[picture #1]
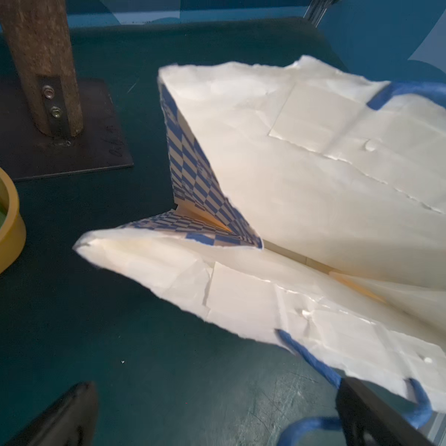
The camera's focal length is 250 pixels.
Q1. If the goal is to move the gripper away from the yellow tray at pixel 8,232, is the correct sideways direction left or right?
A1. right

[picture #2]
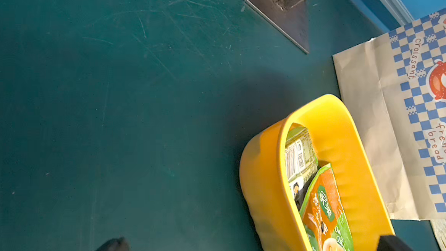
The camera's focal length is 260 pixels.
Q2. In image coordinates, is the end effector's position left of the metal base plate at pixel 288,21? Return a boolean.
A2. true

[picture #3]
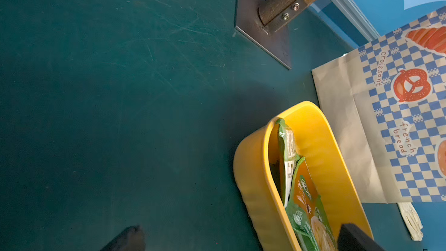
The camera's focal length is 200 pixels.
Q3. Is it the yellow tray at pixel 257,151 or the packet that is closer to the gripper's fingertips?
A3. the yellow tray

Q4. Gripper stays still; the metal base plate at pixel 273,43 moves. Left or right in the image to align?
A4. left

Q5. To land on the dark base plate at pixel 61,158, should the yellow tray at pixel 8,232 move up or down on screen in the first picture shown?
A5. up

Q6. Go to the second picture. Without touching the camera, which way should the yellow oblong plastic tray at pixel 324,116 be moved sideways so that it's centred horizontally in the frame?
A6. left

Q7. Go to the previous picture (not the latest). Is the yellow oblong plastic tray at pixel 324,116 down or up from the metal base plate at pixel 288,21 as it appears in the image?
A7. down

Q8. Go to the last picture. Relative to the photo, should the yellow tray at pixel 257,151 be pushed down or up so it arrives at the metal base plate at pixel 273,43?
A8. up

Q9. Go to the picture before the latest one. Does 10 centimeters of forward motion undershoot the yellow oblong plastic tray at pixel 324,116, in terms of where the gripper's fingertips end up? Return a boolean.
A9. true

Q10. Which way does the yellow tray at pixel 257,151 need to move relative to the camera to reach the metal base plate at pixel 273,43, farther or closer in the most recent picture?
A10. farther

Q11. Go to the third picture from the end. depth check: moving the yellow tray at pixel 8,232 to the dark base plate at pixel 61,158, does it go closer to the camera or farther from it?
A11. farther

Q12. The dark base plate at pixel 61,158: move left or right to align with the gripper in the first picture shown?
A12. right

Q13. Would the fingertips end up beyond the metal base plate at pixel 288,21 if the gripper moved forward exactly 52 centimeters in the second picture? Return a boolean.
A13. true

